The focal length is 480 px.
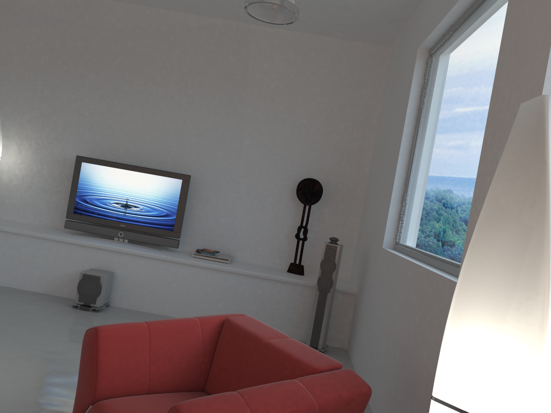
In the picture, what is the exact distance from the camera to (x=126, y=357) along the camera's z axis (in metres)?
2.35

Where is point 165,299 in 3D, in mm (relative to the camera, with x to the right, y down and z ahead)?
(-1197, 1021, 5217)

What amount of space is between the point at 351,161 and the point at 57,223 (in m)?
3.66

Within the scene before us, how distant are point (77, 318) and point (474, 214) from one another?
4.00 meters

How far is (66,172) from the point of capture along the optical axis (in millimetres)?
5837

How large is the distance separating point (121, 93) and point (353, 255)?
11.3 ft

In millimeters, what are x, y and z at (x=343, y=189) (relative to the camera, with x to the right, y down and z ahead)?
(815, -205, 5759)

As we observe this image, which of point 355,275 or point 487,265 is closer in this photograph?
point 487,265

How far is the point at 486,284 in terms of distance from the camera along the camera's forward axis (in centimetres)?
107

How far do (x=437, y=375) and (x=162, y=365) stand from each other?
171 cm

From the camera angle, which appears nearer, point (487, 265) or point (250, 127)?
point (487, 265)

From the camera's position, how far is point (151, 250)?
211 inches

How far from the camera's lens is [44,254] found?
206 inches

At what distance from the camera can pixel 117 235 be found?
5.58 m

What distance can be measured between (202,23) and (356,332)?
13.1ft

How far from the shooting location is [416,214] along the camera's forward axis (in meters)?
3.81

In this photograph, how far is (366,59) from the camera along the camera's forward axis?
5744mm

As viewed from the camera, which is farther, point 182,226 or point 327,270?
point 182,226

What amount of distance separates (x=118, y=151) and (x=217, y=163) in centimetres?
122

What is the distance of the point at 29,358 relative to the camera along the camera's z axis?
11.4 feet

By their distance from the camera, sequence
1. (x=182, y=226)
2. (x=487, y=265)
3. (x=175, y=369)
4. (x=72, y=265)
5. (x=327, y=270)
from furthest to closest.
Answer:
(x=182, y=226), (x=72, y=265), (x=327, y=270), (x=175, y=369), (x=487, y=265)

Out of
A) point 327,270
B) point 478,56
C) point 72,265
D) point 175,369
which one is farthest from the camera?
point 72,265

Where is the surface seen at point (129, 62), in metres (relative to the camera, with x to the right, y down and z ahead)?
(-1.77, -1.75, 5.81)
